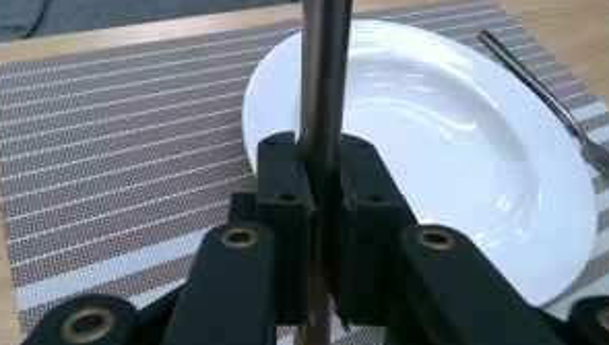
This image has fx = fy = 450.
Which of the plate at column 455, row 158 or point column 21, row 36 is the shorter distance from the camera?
The plate at column 455, row 158
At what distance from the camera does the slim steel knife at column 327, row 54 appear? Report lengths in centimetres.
~8.3 cm
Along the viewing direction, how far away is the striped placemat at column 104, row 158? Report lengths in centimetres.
~24.7 cm
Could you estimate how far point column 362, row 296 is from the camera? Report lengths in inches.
~3.3 in
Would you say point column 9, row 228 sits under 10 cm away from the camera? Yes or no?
No
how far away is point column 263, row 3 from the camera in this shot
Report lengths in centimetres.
~145.0 cm
